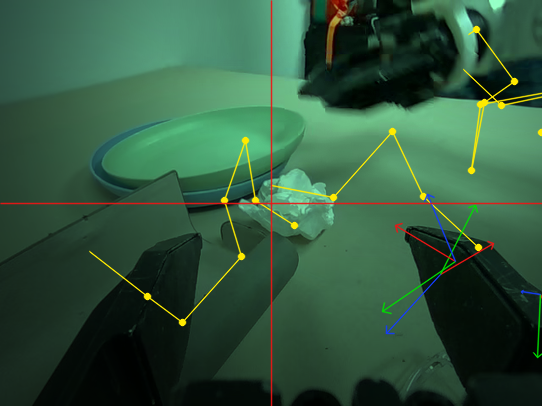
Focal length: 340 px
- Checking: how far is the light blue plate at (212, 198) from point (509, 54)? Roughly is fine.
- roughly 25 cm
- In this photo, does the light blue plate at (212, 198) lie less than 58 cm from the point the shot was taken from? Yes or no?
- yes
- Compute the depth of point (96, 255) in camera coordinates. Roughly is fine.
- roughly 19 cm
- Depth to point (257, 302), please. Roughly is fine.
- roughly 18 cm
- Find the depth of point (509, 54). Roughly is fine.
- roughly 24 cm
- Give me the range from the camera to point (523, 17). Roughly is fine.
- roughly 23 cm
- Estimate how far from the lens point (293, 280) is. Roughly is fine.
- roughly 21 cm
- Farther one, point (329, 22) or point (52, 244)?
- point (329, 22)
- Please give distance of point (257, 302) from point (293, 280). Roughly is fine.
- roughly 4 cm
